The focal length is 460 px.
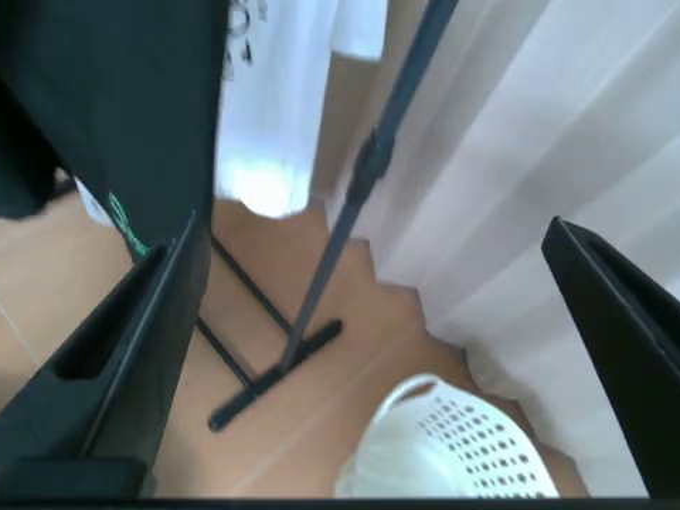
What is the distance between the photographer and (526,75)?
71.8 cm

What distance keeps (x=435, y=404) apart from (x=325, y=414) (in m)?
0.306

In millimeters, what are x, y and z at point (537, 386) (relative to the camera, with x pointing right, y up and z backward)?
(470, -312, -1084)

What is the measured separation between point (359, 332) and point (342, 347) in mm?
65

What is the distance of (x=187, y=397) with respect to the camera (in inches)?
40.93

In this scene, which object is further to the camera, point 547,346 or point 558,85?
point 547,346

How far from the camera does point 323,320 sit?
120.5 cm

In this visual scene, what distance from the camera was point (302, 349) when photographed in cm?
114.0

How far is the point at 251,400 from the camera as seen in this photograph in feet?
3.460

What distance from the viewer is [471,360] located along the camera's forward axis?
4.071 ft

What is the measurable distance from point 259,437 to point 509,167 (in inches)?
30.75

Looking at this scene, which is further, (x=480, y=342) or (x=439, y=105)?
(x=480, y=342)

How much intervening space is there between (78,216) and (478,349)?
3.593ft

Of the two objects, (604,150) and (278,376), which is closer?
(604,150)

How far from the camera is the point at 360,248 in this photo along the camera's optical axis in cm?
132.9

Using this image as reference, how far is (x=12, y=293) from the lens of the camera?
3.458ft

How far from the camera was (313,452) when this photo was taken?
1.048m

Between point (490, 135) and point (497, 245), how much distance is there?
25.8 centimetres

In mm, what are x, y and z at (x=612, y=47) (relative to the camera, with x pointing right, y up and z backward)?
(362, 276, -602)

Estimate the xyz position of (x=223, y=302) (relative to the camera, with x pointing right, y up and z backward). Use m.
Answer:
(-0.293, -0.120, -1.154)

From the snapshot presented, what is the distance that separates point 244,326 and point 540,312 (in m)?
0.689
